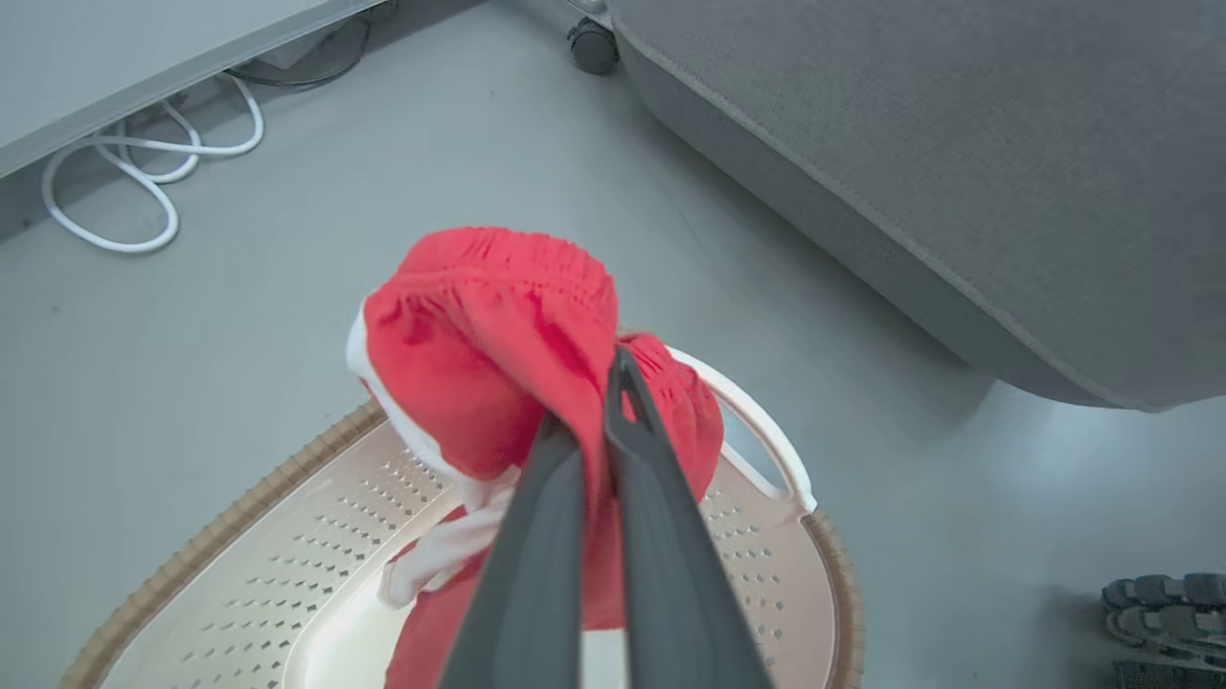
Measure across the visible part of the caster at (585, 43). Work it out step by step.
True size ≈ 6.2 cm
Endpoints: (568, 32), (615, 63)
Size in the image = √((615 - 568)² + (63 - 32)²) = 56 px
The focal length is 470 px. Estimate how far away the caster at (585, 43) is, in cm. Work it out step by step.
Depth = focal length × true size / size in the image = 470 × 6.2 / 56 = 52.0 cm
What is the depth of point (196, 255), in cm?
39.0
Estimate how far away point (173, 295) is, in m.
0.373
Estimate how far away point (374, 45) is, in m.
0.533
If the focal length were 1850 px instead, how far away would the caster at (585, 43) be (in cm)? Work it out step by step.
Depth = focal length × true size / size in the image = 1850 × 6.2 / 56 = 204.8 cm
